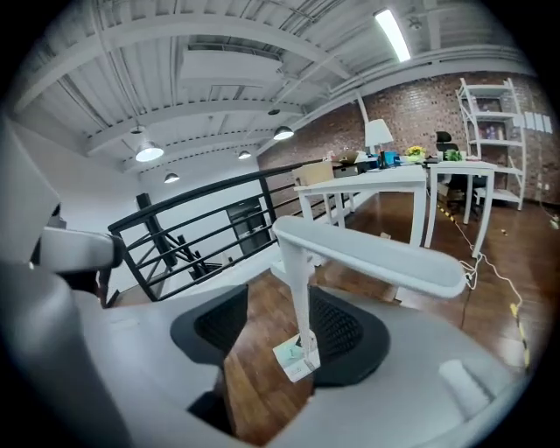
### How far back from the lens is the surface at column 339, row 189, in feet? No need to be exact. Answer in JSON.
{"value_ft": 2}

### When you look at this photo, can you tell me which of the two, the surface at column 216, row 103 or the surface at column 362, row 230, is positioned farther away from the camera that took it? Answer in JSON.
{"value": "surface at column 216, row 103"}

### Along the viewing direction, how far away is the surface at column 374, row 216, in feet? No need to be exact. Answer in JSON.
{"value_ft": 6}

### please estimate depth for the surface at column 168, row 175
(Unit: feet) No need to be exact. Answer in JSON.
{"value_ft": 12}

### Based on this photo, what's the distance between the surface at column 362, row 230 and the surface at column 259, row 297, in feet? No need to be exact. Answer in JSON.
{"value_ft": 5}

